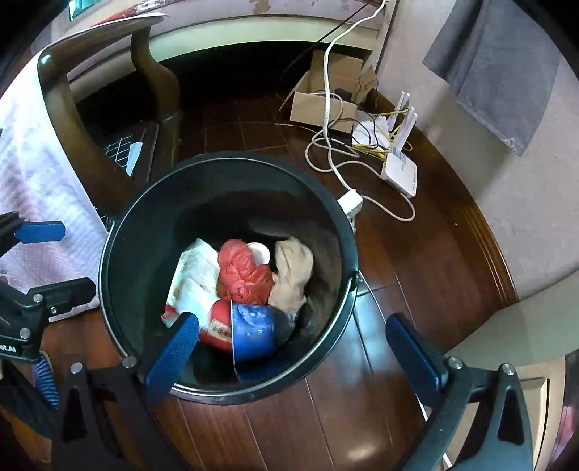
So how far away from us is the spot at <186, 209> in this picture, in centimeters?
about 25.7cm
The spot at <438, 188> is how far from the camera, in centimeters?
about 55.8cm
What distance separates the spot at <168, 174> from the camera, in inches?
about 8.2in
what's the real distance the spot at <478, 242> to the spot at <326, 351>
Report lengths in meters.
about 0.608m
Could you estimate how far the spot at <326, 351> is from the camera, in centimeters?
about 14.2cm
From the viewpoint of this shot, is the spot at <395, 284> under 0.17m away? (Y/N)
N
